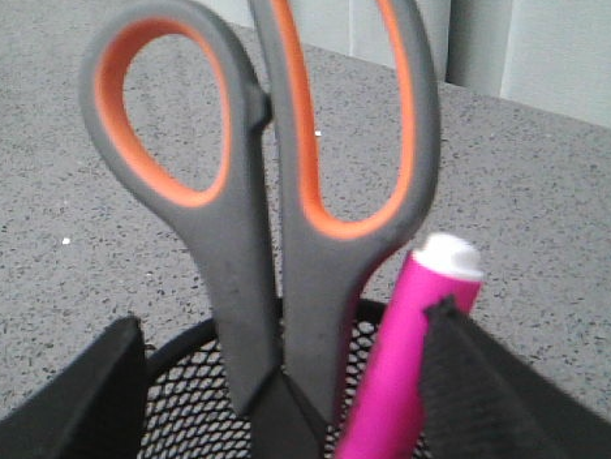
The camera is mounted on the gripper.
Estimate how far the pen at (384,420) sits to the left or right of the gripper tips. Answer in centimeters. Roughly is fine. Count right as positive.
2

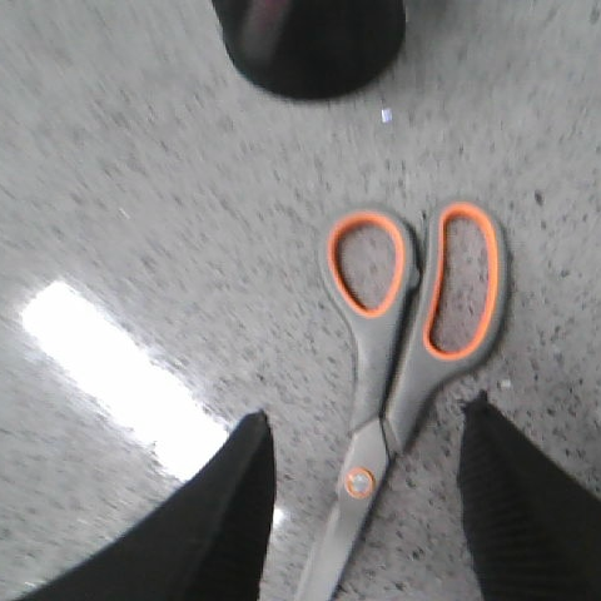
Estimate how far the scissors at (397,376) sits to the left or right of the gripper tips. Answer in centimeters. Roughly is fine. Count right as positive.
1

